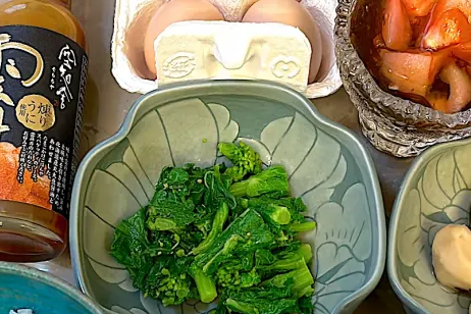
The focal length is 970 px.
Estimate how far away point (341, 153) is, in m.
0.405
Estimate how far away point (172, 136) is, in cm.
41.5
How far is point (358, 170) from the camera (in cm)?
40.0
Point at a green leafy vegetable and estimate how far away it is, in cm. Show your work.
Pixel: (222, 243)
Edge pixels: (137, 212), (312, 275)
Size in the image = √((312 − 137)² + (275 − 212)²) = 186 px
Physical size ≈ 7.6 cm
Distance = focal length × physical size / size in the image = 970 × 7.6 / 186 = 39.6 cm
